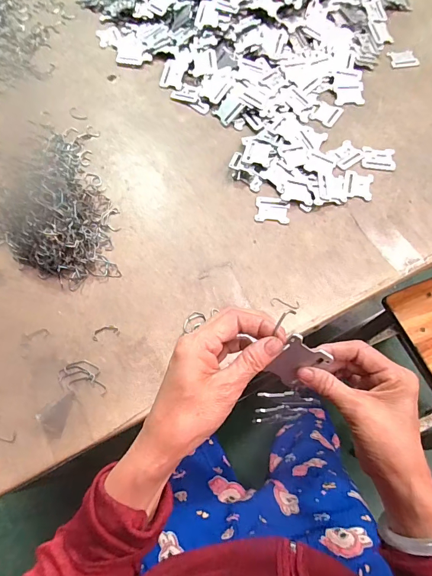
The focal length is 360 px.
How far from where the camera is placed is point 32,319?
0.482 meters

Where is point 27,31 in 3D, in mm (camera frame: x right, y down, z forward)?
(-387, -527, 733)

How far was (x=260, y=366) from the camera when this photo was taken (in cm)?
25.9

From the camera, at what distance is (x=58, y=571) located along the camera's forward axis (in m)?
0.255

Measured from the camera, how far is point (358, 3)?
697 millimetres

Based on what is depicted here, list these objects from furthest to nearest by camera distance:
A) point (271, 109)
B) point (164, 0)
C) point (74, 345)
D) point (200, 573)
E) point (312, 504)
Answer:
point (164, 0) → point (271, 109) → point (312, 504) → point (74, 345) → point (200, 573)

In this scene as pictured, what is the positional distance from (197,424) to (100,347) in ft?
0.882

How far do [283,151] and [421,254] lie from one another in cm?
26.0

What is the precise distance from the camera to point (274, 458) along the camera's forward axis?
2.343 feet

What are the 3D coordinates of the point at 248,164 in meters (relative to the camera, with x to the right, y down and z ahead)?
(0.051, -0.195, 0.566)

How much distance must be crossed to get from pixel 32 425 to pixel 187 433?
287 mm

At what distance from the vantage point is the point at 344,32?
2.217ft

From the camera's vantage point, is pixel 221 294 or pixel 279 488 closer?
pixel 221 294

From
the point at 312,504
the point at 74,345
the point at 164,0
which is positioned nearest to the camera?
the point at 74,345

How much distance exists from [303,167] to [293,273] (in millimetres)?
182

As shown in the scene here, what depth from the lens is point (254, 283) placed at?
19.73 inches

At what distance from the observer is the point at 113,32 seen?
2.359 feet

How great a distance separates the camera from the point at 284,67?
639 millimetres

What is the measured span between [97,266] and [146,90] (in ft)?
1.206

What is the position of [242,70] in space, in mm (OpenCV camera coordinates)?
(48, -386, 633)

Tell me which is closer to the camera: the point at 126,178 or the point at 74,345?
the point at 74,345

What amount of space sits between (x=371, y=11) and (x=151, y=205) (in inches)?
23.49

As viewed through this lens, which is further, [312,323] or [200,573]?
[312,323]
